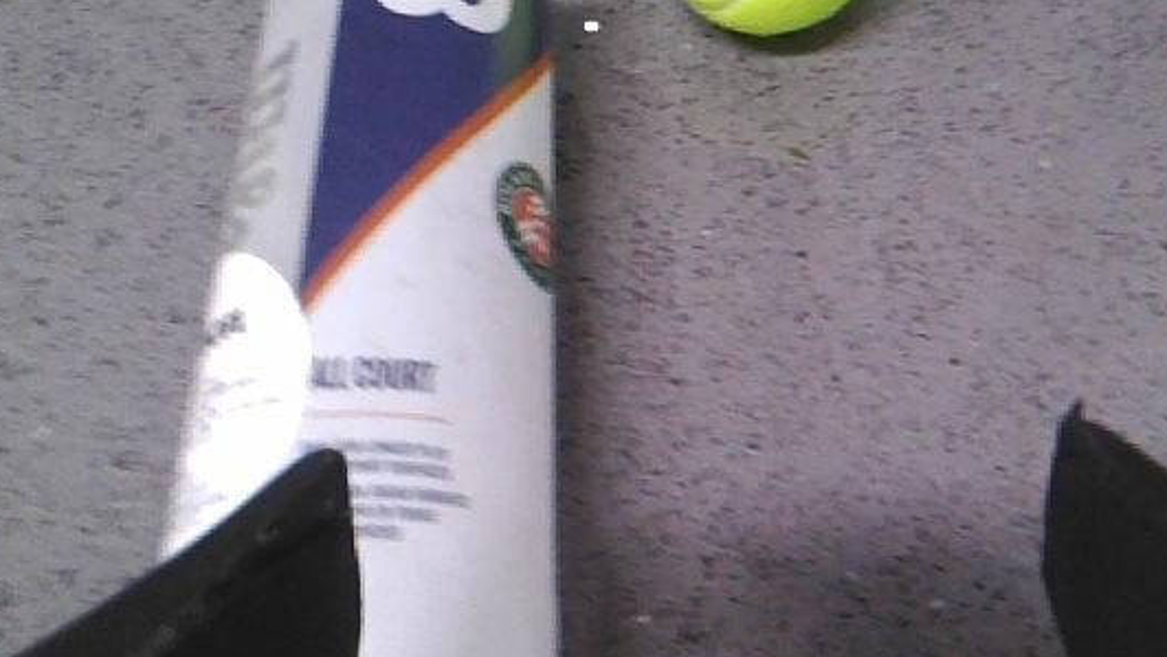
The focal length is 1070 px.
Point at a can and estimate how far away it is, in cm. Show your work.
Location: (376, 321)
Edges: (207, 318), (552, 318)
Span in pixels = 552 − 207 = 345 px
True span ≈ 6.8 cm
Distance = focal length × true span ÷ span in pixels = 1070 × 6.8 ÷ 345 = 21.1 cm
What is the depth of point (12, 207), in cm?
30.1
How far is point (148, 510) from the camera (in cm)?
25.1
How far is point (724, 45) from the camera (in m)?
0.32
